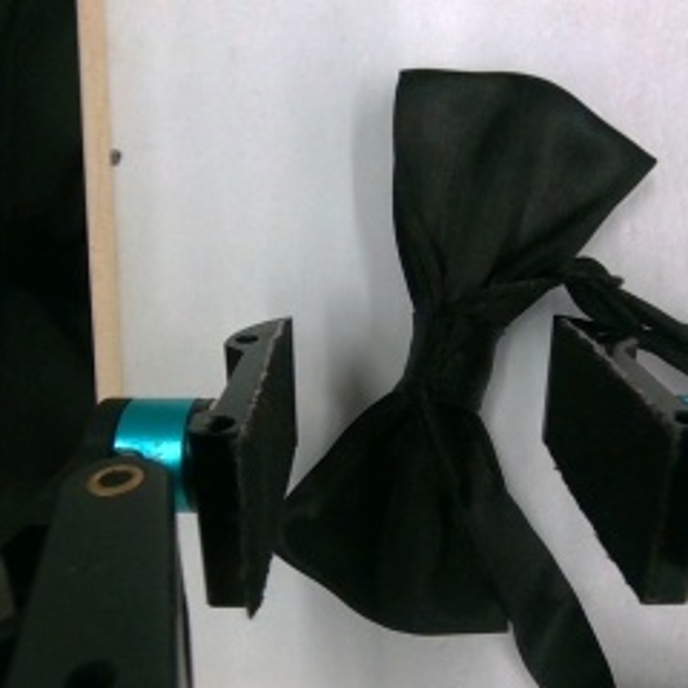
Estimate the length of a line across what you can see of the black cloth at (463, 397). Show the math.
Physical size ≈ 10.1 cm
Edges: (444, 632), (490, 75)
Size in pixels = sqrt((490 - 444)^2 + (632 - 75)^2) = 559 px
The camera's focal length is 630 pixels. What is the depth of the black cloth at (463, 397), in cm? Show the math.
Depth = focal length * physical size / size in pixels = 630 * 10.1 / 559 = 11.4 cm
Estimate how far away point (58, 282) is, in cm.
30.5
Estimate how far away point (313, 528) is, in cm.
10.4
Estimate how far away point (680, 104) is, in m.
0.118
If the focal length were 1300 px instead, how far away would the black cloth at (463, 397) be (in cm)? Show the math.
Depth = focal length * physical size / size in pixels = 1300 * 10.1 / 559 = 23.5 cm
